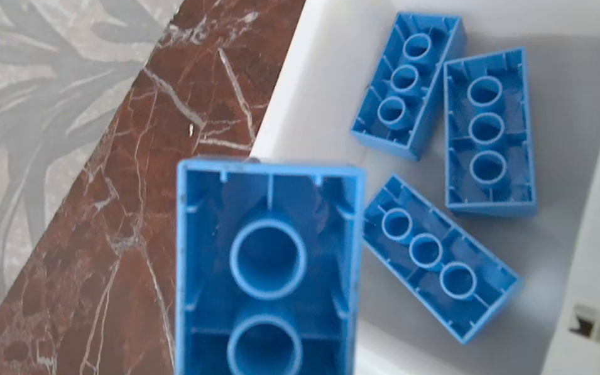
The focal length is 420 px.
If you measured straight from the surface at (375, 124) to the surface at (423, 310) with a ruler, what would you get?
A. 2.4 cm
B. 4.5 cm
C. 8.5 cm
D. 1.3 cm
C. 8.5 cm
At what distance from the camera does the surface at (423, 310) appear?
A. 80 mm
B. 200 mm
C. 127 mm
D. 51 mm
B. 200 mm
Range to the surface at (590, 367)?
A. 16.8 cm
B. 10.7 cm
B. 10.7 cm
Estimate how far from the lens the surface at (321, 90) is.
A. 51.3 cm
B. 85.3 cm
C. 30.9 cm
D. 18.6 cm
D. 18.6 cm
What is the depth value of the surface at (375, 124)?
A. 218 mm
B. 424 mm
A. 218 mm
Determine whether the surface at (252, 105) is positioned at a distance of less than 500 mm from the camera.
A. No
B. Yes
B. Yes
